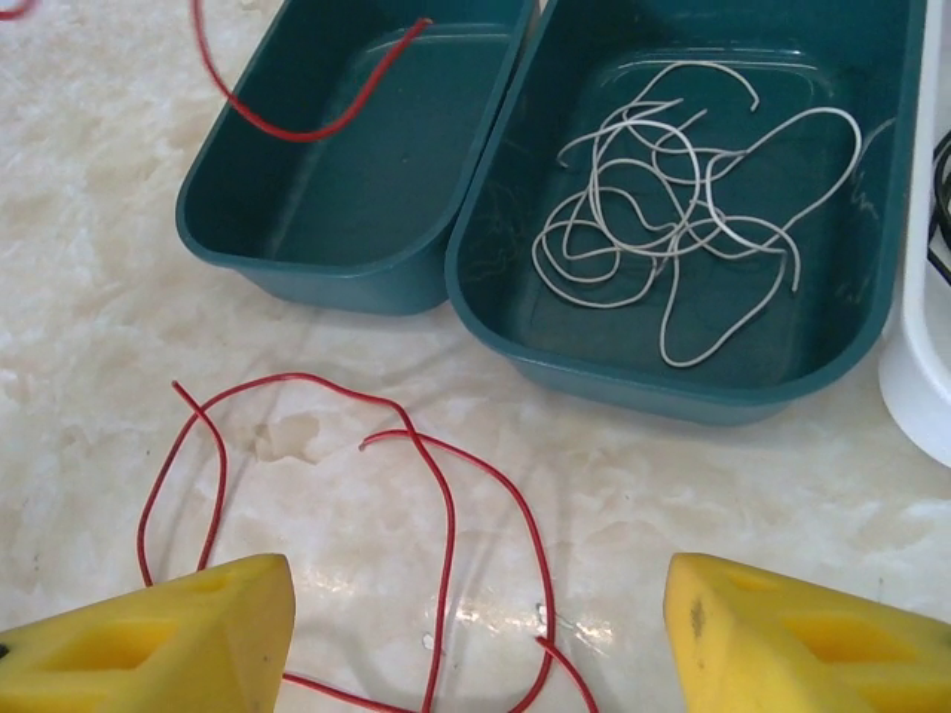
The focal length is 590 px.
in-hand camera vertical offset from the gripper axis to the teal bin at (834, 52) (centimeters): up 9
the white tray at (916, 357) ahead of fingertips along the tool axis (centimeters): 10
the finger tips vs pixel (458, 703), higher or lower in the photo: higher
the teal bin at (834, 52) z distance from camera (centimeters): 30
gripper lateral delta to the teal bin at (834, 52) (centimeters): right 18
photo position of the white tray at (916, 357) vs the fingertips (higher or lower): higher
